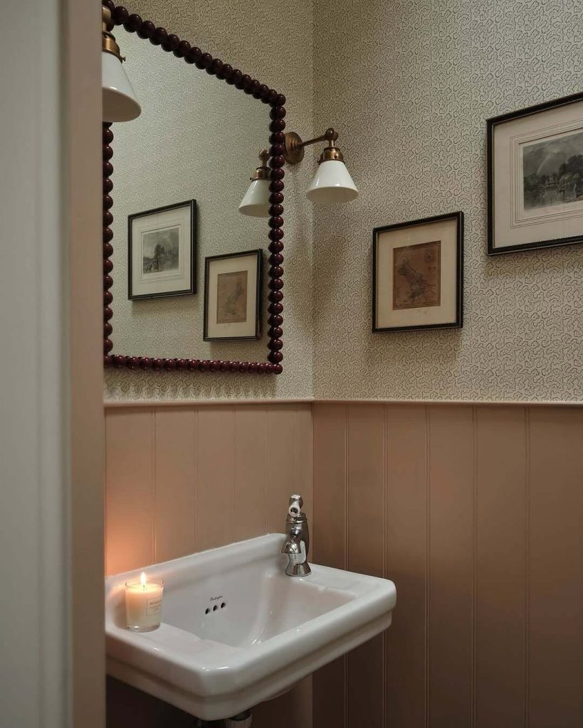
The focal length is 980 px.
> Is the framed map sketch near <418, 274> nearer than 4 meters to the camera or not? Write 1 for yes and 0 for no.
1
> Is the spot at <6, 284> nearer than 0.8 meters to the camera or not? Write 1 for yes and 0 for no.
0
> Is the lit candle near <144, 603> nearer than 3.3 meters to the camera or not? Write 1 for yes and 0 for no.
1
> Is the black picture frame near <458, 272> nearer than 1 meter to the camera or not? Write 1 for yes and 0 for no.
0
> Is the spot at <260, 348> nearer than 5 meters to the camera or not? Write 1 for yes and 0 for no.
1
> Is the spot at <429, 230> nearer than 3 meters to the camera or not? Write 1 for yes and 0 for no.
1
